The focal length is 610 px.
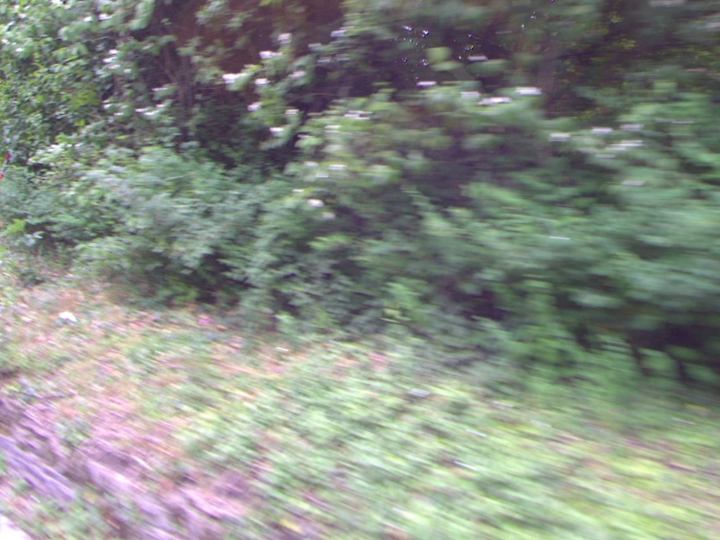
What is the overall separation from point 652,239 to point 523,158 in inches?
34.4

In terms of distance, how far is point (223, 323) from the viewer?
4.13 metres

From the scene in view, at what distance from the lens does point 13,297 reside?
439cm

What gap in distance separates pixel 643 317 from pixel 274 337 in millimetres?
2139

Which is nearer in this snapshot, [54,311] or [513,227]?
[513,227]

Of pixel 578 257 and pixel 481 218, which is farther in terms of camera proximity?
pixel 481 218

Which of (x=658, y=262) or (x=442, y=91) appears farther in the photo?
(x=442, y=91)

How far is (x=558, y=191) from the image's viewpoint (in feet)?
10.2

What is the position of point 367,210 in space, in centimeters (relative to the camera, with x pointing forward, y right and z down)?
(369, 5, -35)

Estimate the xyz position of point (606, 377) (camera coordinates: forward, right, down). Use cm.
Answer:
(290, 120, 50)

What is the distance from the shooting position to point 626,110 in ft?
10.4

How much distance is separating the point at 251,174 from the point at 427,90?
225 centimetres

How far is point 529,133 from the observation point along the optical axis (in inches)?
118

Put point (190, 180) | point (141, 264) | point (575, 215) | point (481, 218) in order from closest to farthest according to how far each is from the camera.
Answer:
point (575, 215) → point (481, 218) → point (190, 180) → point (141, 264)

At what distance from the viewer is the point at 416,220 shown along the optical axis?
12.9 feet

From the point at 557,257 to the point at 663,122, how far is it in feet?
3.07

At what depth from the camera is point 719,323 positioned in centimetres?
241

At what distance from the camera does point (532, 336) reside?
3.30 metres

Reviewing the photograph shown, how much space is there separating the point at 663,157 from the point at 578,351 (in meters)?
1.05

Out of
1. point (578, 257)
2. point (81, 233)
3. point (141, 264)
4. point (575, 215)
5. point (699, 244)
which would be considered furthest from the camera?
point (81, 233)

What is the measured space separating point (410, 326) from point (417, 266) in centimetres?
33

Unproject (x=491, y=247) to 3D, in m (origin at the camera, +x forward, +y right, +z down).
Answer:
(2.92, 0.64, -0.10)

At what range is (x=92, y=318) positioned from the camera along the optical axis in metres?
4.35
